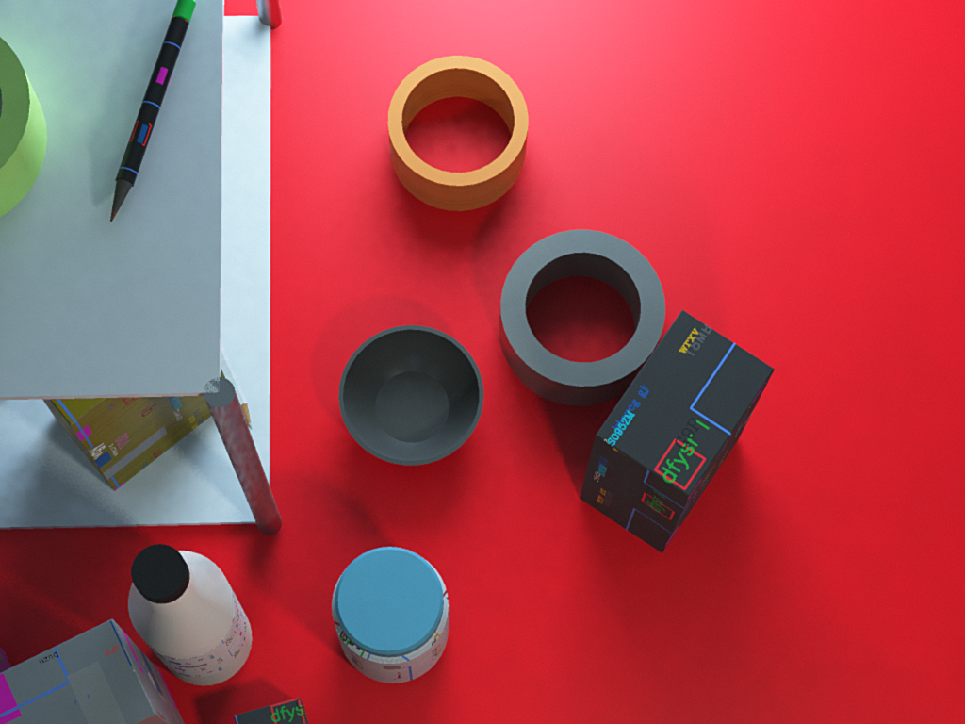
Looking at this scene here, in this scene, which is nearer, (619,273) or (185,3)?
(185,3)

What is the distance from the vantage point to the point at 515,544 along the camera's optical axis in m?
1.404

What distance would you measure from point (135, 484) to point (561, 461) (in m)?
0.281

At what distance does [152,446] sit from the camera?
1383 mm

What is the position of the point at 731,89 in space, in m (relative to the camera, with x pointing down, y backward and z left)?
(-0.191, -1.499, -0.175)

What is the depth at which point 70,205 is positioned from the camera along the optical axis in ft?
3.705

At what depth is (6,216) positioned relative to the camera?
3.697ft

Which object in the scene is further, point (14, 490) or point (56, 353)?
point (14, 490)

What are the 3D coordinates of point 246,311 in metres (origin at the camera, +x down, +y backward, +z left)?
(-0.034, -1.441, 0.159)

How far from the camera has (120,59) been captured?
45.40 inches

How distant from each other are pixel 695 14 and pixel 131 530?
53.3 cm

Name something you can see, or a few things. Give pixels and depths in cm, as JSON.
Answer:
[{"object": "jar", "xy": [391, 615], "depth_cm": 128.0}, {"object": "bowl", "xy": [411, 395], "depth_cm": 142.8}]

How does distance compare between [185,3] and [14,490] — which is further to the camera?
[14,490]

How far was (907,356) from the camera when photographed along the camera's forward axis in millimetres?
1445

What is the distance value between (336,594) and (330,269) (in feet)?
0.875

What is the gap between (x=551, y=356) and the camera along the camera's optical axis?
4.563 ft

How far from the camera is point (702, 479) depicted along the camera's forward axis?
1270mm

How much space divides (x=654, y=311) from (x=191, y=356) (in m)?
0.396
